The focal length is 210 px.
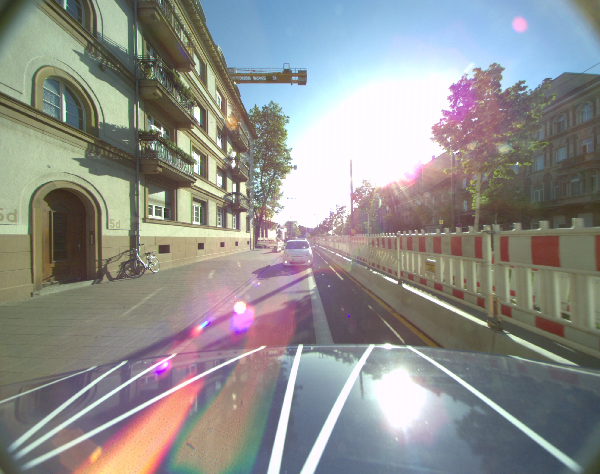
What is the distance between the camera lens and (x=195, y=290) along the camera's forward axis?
672 cm

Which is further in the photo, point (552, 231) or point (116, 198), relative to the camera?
point (552, 231)

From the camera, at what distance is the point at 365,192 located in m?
15.7

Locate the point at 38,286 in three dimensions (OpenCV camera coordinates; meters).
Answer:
(-6.73, 1.21, 5.38)

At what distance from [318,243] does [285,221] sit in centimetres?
2971

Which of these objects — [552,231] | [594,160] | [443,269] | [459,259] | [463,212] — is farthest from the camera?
[463,212]

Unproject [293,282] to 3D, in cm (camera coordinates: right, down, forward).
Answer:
(-30, 167, 823)

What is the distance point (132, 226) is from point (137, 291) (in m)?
3.23

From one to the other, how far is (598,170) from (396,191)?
47.3 meters

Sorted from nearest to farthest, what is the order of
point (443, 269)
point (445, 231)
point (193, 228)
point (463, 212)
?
point (443, 269), point (193, 228), point (463, 212), point (445, 231)

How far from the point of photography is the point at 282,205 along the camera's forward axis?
3576cm

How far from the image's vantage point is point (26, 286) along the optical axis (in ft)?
16.8

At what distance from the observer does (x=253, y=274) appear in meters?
9.69

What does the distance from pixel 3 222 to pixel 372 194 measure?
1702cm

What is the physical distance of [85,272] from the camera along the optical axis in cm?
671

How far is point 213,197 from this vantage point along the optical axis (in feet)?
50.4

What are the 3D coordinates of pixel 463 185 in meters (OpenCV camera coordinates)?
(29.93, -9.97, 38.97)

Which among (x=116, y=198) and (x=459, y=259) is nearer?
(x=459, y=259)

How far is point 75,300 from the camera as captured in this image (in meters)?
5.51

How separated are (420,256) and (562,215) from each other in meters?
34.2

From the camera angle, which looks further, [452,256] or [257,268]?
[257,268]

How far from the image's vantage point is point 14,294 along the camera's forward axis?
16.1ft

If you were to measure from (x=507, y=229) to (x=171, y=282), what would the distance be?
3494 cm
